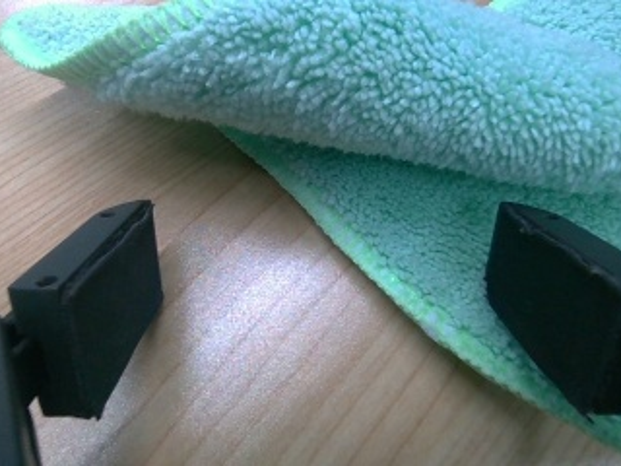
In this image, the depth of the point at (169, 235) is roughly 107 millimetres.
Looking at the point at (195, 90) and the point at (30, 437), what sits nearer the lens is the point at (30, 437).
The depth of the point at (96, 199) is 110 millimetres.
The point at (309, 235) is at a depth of 105 millimetres.
The Euclidean distance from the point at (82, 268) to the point at (169, 235) measures 43 millimetres.
A straight line from the point at (30, 437) to the point at (96, 199) would be 75 millimetres long.
In the depth comparison of the point at (528, 131) and the point at (82, 268), the closer one is the point at (82, 268).
The direct distance between the point at (309, 235) and the point at (195, 90) works out to 43 millimetres.
